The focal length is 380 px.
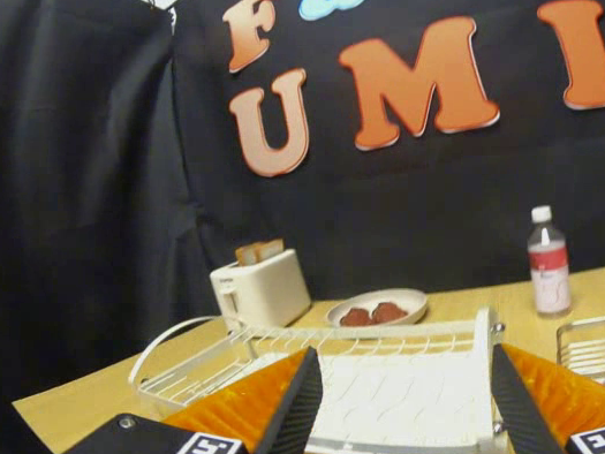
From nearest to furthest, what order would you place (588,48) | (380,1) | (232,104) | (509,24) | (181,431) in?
(181,431)
(588,48)
(509,24)
(380,1)
(232,104)

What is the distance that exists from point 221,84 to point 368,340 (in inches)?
36.61

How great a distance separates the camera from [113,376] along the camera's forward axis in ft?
2.02

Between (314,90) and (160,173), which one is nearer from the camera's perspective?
(314,90)

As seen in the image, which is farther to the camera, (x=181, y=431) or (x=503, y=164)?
(x=503, y=164)

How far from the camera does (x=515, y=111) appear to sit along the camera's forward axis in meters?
0.65

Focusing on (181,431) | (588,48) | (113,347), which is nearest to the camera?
(181,431)

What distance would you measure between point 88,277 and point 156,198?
356 mm

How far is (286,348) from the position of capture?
61.0 cm

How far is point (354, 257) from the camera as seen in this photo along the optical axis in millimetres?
908

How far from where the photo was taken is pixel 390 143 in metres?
0.81

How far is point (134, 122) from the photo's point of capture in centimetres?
109.5

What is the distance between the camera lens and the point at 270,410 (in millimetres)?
105

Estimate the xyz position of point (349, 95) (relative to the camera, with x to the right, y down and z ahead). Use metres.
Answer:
(0.101, -0.360, 0.847)

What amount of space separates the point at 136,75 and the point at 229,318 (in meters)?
0.97

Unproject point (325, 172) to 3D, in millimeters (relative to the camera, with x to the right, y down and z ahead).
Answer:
(54, -152, 913)

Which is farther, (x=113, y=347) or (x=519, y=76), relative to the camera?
(x=113, y=347)

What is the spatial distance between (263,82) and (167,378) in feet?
2.87

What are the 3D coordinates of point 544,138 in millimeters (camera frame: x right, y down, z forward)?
(481, -203, 629)

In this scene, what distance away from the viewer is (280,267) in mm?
745

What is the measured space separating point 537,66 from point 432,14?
11.26 inches

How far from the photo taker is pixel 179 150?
1177 mm

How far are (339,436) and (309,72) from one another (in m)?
0.90
